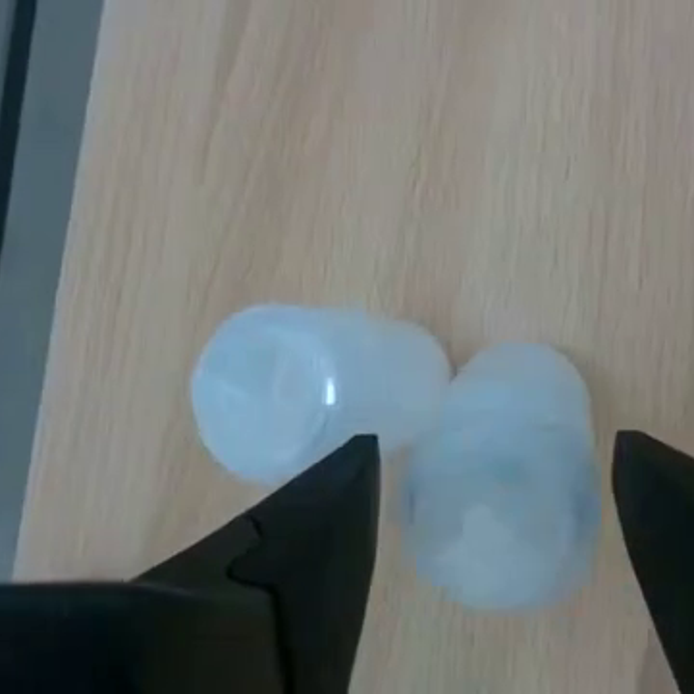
I need to center on the pale translucent bottle at <313, 376>. Shift left or right?
Options: left | right
=> left
Determine the axial distance between the fingertips and the pale translucent bottle at <313, 376>.
=> 0.5 in.
on the wrist cam picture how far up or down is the pale translucent bottle at <313, 376> from where the fingers aim
=> Up: 0.4 in.
